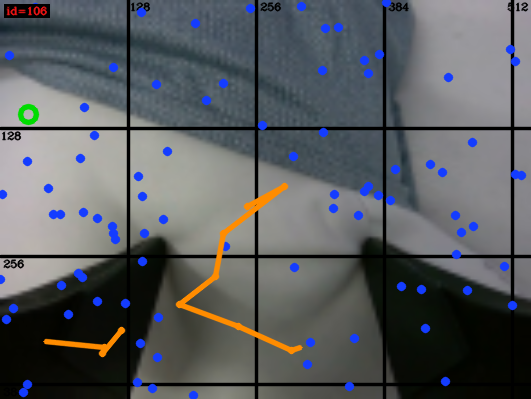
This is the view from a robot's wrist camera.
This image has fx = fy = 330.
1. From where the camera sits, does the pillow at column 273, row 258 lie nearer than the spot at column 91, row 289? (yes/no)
no
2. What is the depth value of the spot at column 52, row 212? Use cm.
14.4 centimeters
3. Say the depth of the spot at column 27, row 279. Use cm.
14.3 centimeters
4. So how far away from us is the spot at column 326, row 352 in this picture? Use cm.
15.1 centimeters
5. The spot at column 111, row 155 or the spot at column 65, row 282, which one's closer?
the spot at column 65, row 282
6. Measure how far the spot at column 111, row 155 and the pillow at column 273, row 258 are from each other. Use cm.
8.5 centimeters
